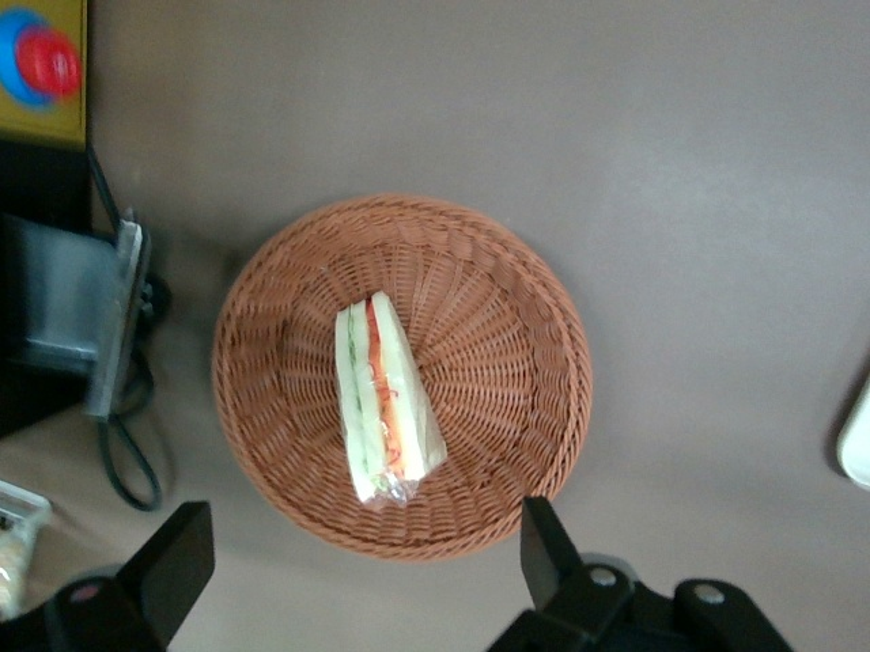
L/R of the basket at column 503, row 408 w.r.t. gripper:
right
gripper tip distance to the sandwich at column 381, row 402:
200 millimetres
forward distance from fingertips along the tool axis to the basket at column 503, row 408:
268 millimetres
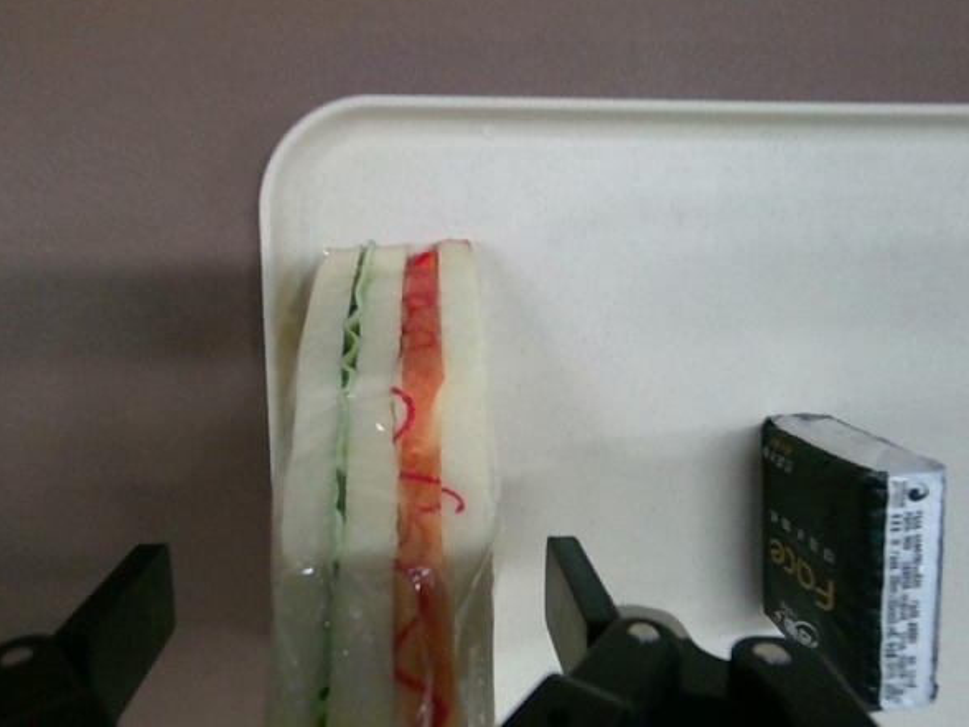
gripper tip distance to the sandwich at column 391, row 482:
36 millimetres
